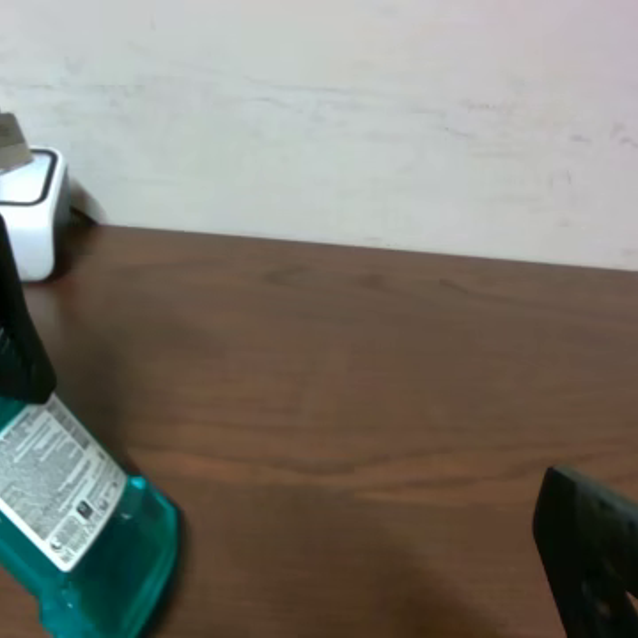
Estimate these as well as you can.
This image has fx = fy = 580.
Would `dist(the scanner at pixel 20,204) > dist(the bottle at pixel 91,534)` evaluate to true, with dist measured from the camera?

yes

Compared with the bottle at pixel 91,534, does the scanner at pixel 20,204 need the focus ring turned more toward infinity?

yes

Between saying the bottle at pixel 91,534 is on the photo's right and saying it is on the photo's left, which is accurate, the first or the second?

the second

